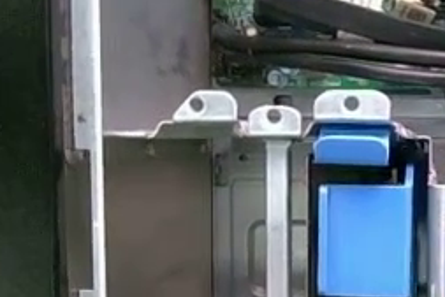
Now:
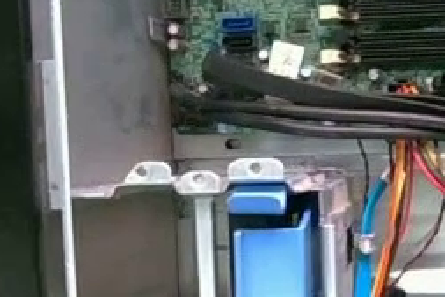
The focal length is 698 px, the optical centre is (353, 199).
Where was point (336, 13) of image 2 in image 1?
out of view
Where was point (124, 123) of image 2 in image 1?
[160, 64]
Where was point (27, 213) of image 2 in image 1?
[43, 150]
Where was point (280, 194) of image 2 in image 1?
[383, 139]
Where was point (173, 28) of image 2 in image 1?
out of view
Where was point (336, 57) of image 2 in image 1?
out of view
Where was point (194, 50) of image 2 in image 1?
out of view
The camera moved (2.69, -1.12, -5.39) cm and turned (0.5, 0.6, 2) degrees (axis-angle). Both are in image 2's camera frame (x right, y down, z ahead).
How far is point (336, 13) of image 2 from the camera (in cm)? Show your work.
In image 1: out of view, so can't triangulate
Estimated depth ≈ 32.8 cm
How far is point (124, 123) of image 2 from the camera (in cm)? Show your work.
In image 1: (160, 64)
Lens distortion: small
Without the rotation = (160, 64) rotated by (-0.5, -0.6, -2) degrees = (148, 77)
Parallax in y = 77 - 123 = -46 px
Pixels from centre = 77 - 199 = -122 px
Depth = (focal length × move down - pixels from centre × move ahead) / parallax = (698 × (-1.12) - (-122) × (-5.39)) / (-46) = (-781.76 - 657.58) / (-46) = -1439.34 / (-46) = 31.3 cm
